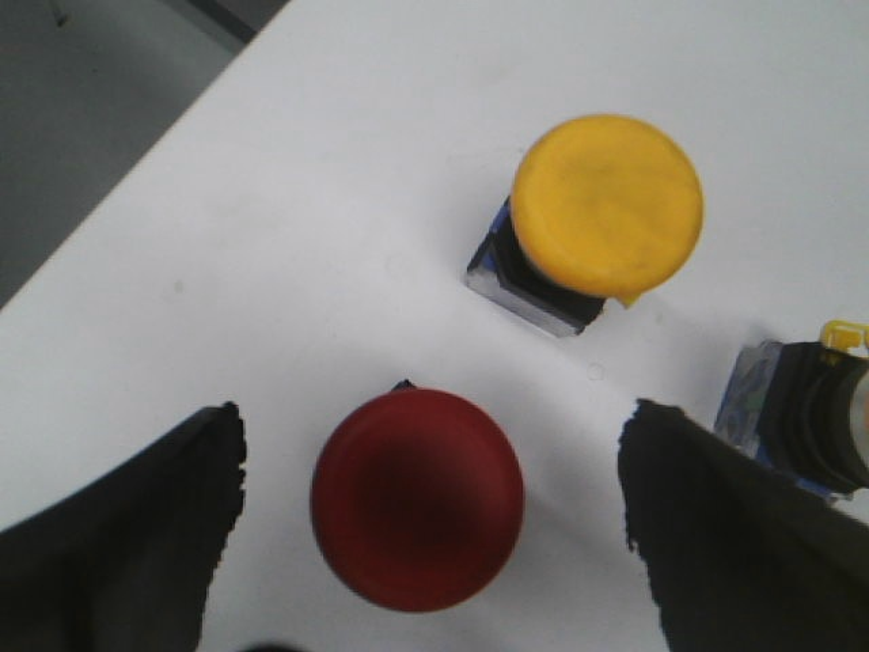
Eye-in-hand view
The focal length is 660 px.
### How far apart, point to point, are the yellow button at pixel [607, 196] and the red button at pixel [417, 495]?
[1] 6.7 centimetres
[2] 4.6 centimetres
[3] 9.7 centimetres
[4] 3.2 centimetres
1

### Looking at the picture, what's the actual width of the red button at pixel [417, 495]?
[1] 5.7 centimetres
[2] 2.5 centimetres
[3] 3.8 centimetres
3

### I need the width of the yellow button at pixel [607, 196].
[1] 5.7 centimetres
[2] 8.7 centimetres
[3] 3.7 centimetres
3

